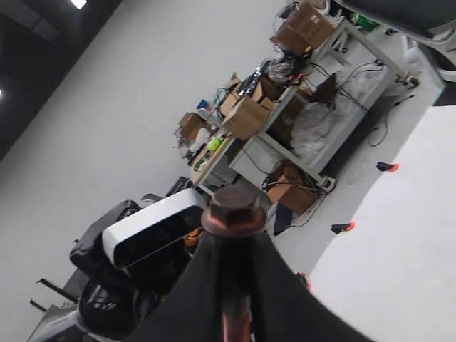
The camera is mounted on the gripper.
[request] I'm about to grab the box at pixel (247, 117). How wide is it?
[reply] roughly 0.24 metres
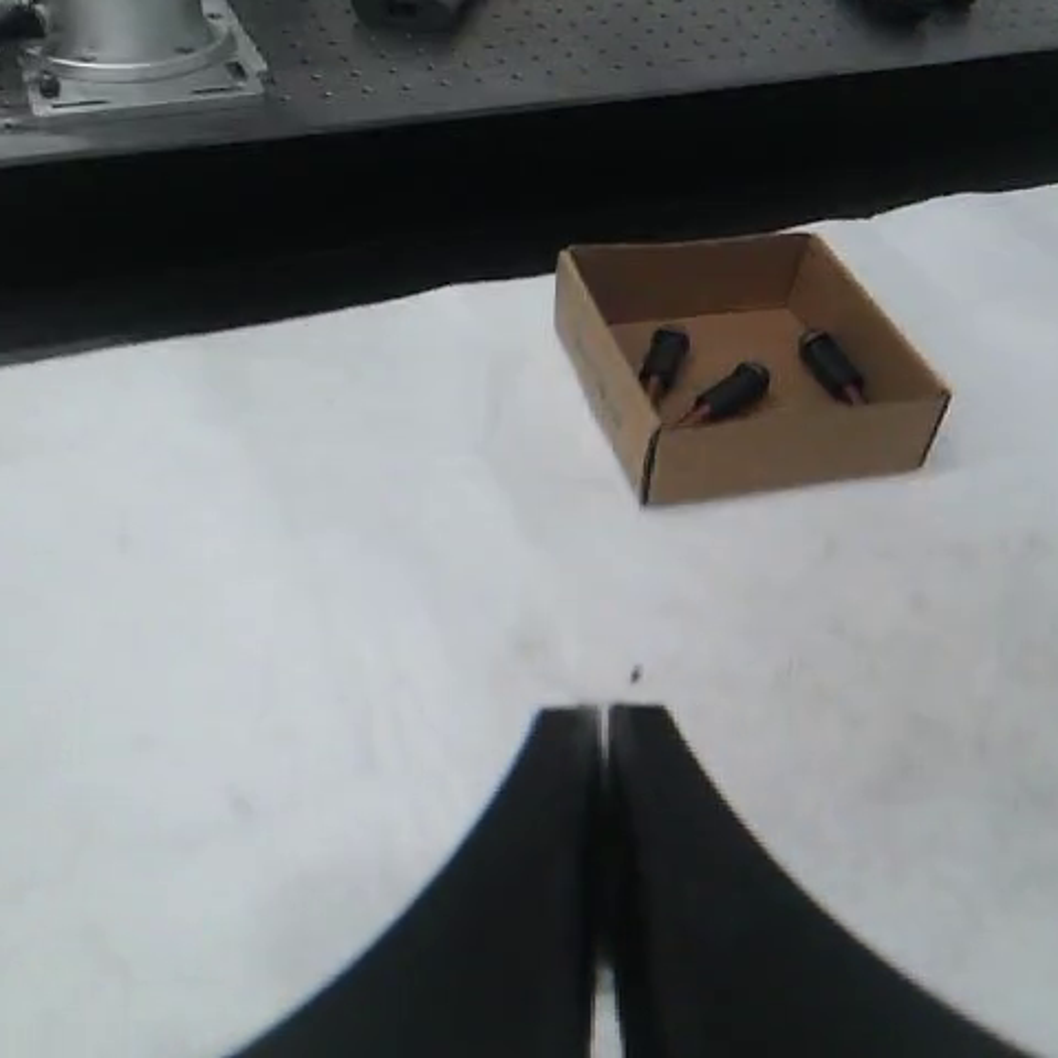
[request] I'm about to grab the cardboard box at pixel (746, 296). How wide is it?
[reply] roughly 0.18 metres
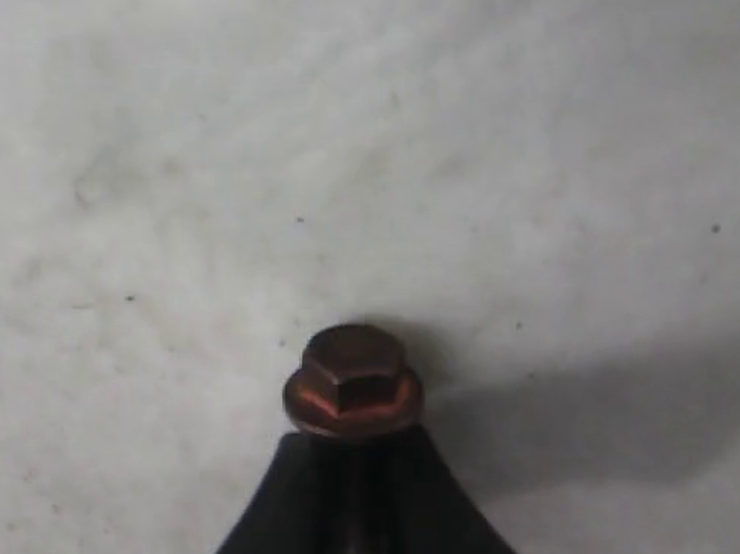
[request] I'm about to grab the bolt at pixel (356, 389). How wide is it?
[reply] roughly 0.02 metres
